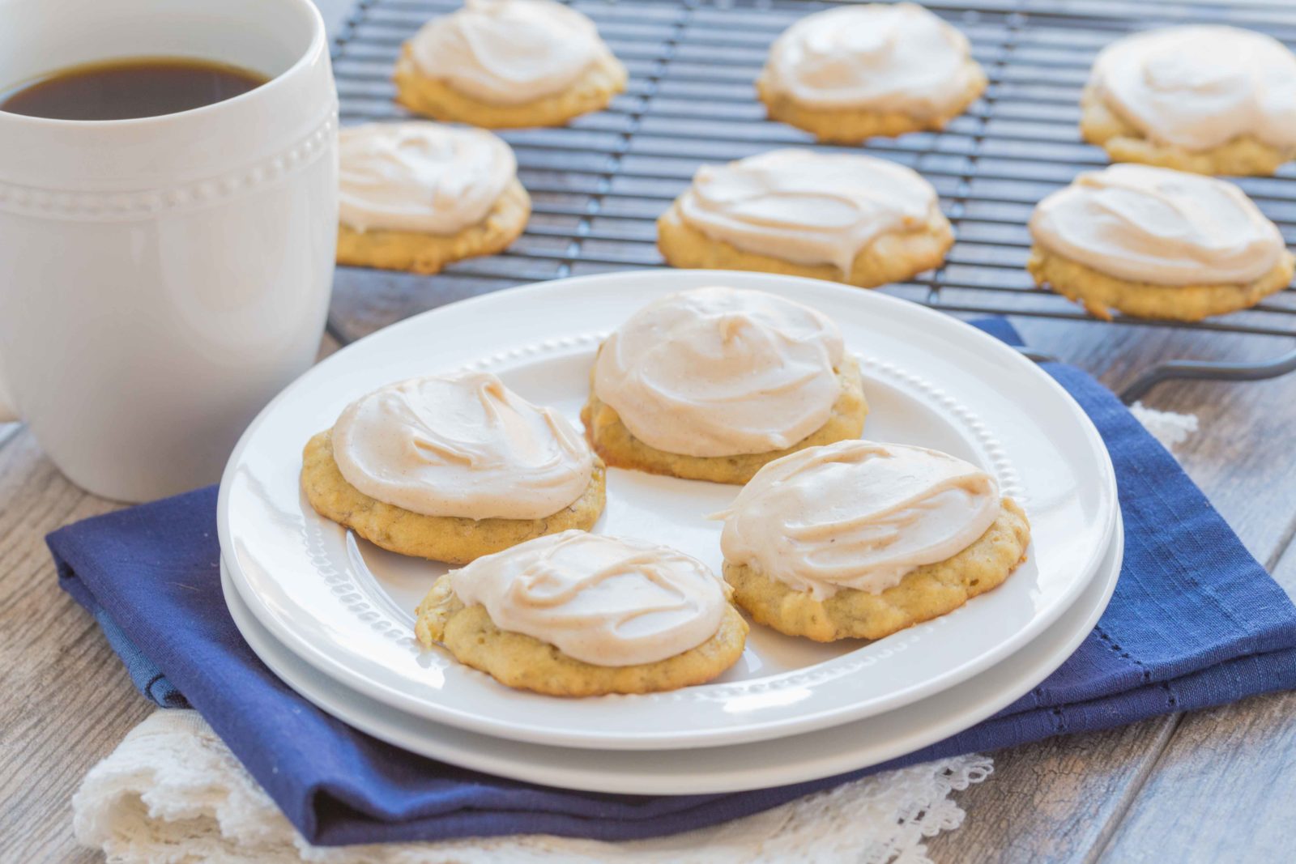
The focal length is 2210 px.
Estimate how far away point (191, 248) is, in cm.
54.9
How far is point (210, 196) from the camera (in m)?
0.543
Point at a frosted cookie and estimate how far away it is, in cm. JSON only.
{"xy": [586, 617], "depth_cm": 47.0}
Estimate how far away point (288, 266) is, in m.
0.574
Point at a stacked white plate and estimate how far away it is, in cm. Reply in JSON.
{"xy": [775, 679], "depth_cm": 48.0}
